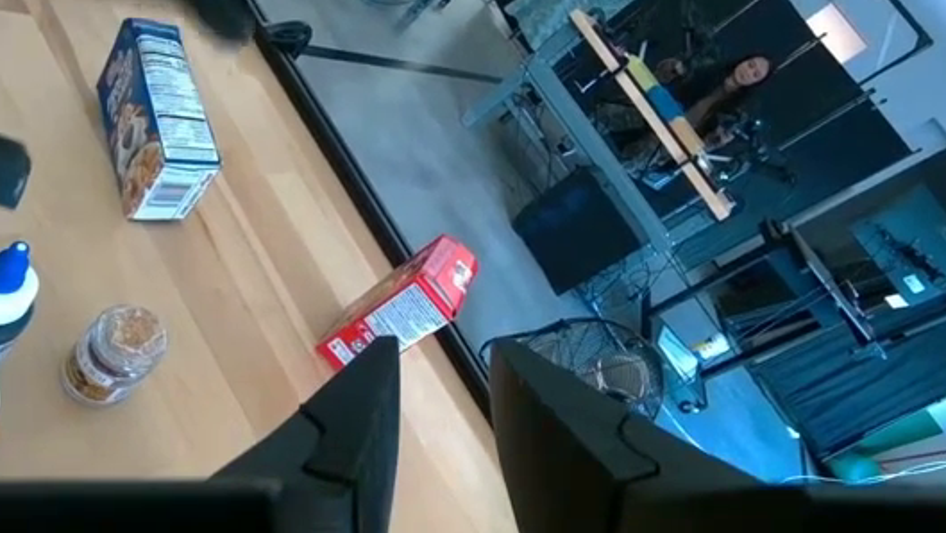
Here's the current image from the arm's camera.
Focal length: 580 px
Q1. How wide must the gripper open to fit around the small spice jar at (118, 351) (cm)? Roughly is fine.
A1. 4

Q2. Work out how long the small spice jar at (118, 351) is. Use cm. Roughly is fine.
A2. 6

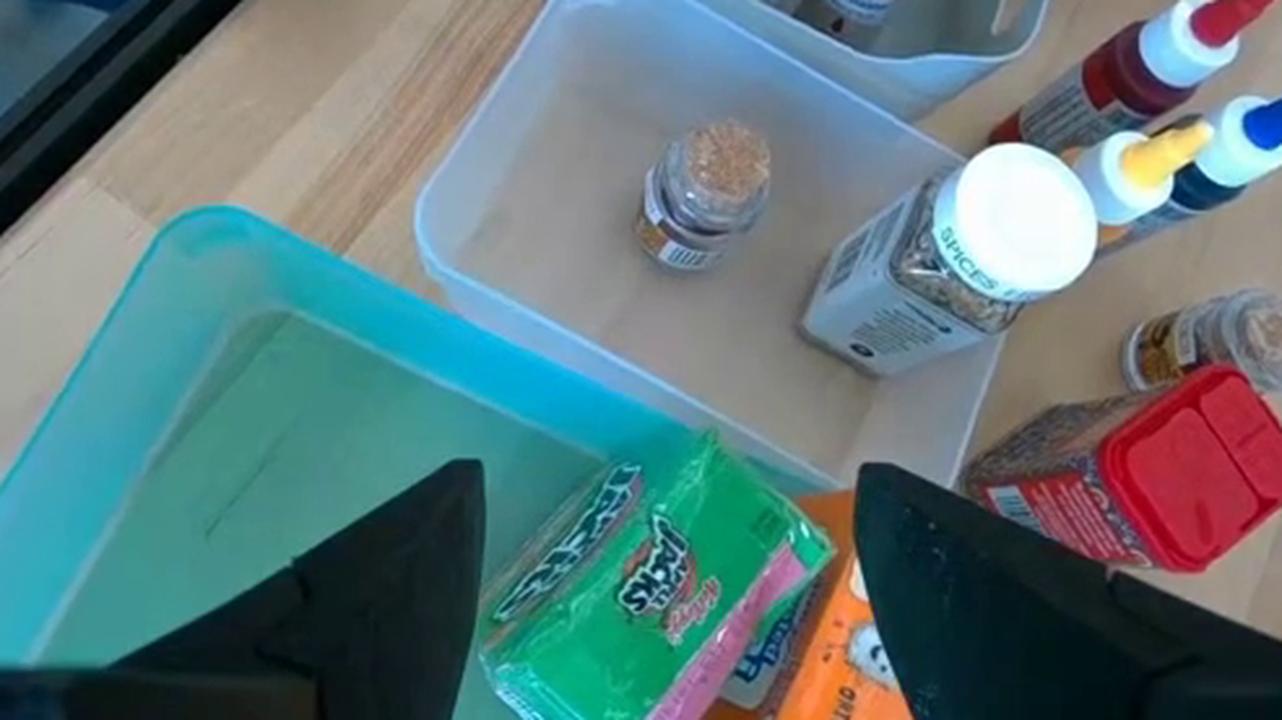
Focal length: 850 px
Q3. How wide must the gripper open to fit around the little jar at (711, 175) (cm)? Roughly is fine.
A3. 4

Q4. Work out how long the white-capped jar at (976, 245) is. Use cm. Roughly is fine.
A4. 11

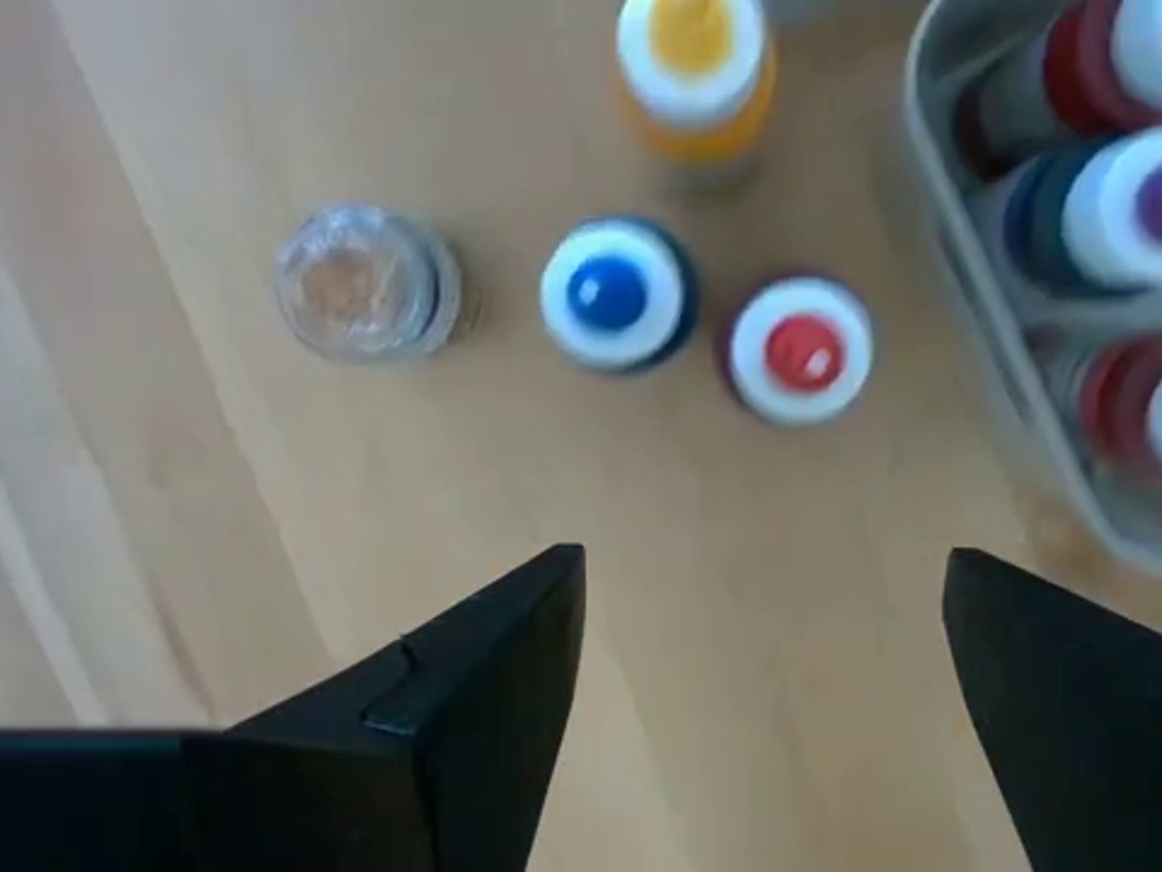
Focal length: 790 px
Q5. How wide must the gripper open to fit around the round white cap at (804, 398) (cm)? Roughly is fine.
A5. 3

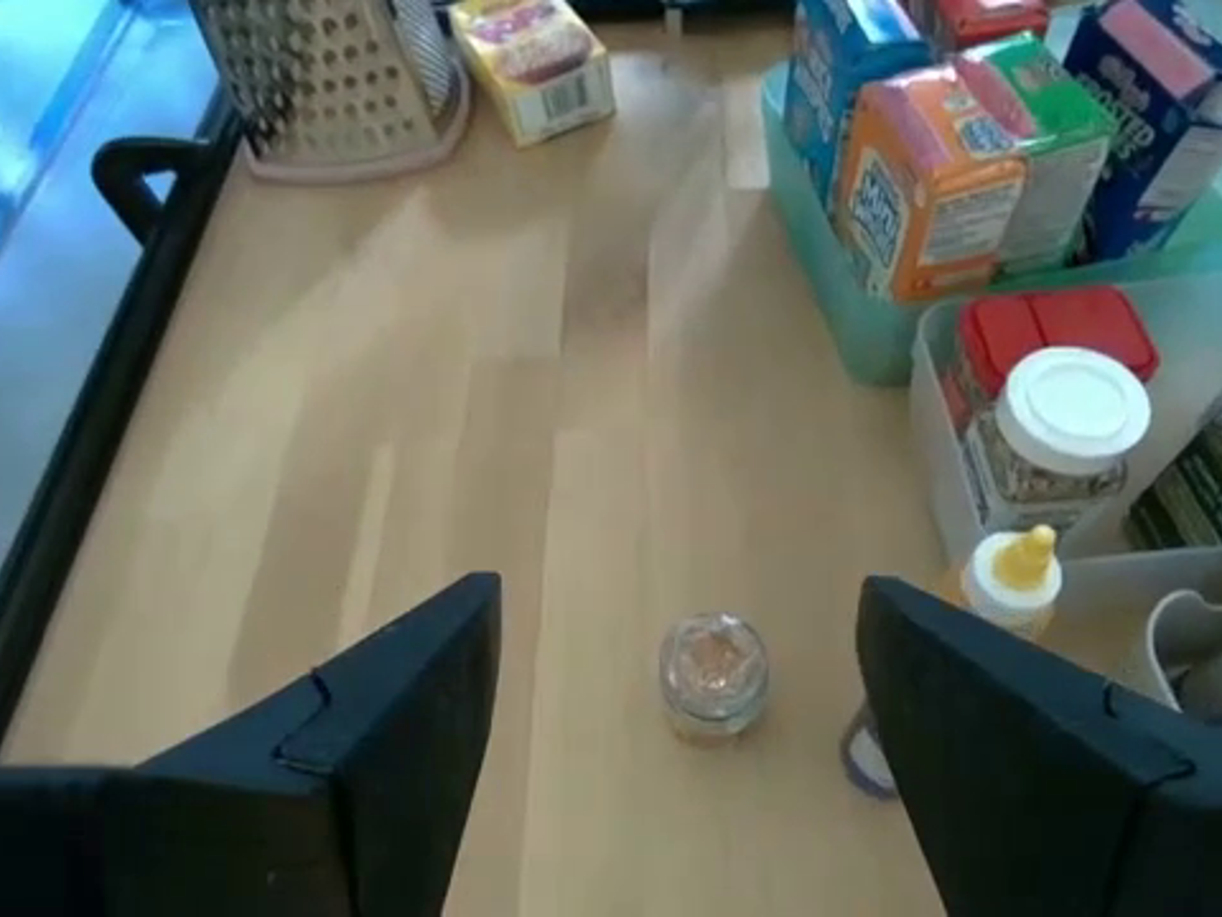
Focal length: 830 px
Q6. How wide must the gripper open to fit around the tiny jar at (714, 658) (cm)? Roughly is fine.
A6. 4

